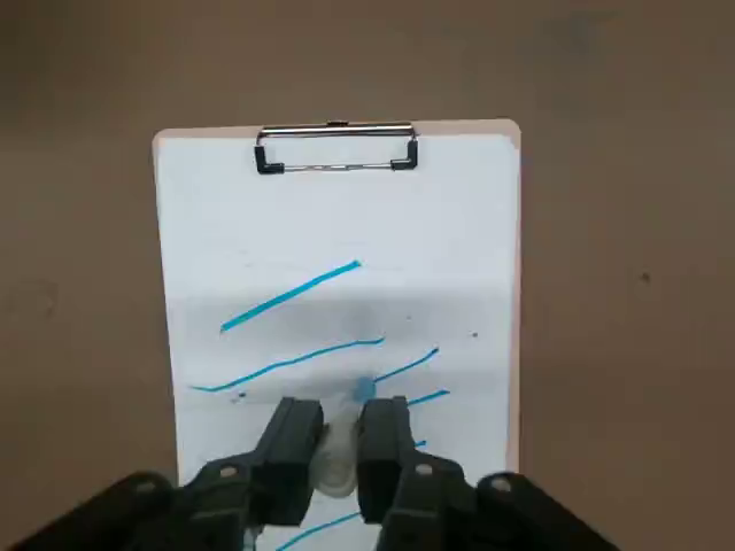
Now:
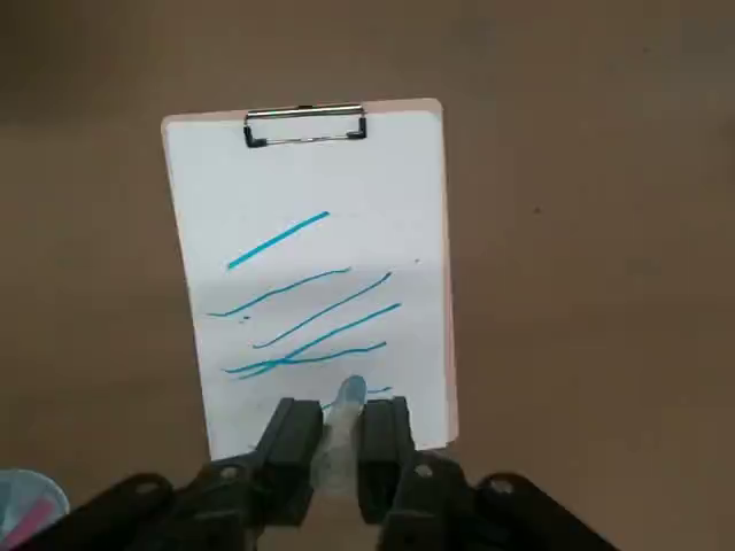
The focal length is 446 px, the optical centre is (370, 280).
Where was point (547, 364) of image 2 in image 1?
[650, 486]
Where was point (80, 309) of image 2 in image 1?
[34, 369]
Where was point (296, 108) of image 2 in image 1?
[326, 125]
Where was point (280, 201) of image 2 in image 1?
[297, 245]
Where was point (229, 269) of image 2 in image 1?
[224, 330]
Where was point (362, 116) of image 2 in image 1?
[412, 139]
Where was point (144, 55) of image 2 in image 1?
[137, 53]
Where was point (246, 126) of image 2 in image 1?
[258, 146]
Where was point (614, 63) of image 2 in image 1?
out of view
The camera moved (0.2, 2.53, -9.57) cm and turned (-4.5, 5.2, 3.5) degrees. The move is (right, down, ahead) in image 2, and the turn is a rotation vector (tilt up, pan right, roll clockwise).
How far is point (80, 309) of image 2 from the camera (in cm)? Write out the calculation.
In image 1: (34, 369)
Lens distortion: small
With the camera's turn undone = (34, 369) rotated by (4.5, -5.2, -3.5) degrees = (-23, 361)
Parallax in x = -23 − 80 = -103 px
Pixels from centre = -23 − 370 = -393 px
Depth = (focal length × move right − pixels from centre × move ahead) ÷ parallax = (446 × 0.2 − (-393) × (-9.57)) ÷ (-103) = (89.2 − 3761.01) ÷ (-103) = -3671.81 ÷ (-103) = 35.6 cm
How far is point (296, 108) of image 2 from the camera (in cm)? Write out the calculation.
In image 1: (326, 125)
Lens distortion: small
With the camera's turn undone = (326, 125) rotated by (4.5, -5.2, -3.5) degrees = (272, 86)
Parallax in x = 272 − 296 = -24 px
Pixels from centre = 272 − 370 = -98 px
Depth = (focal length × move right − pixels from centre × move ahead) ÷ parallax = (446 × 0.2 − (-98) × (-9.57)) ÷ (-24) = (89.2 − 937.86) ÷ (-24) = -848.66 ÷ (-24) = 35.4 cm
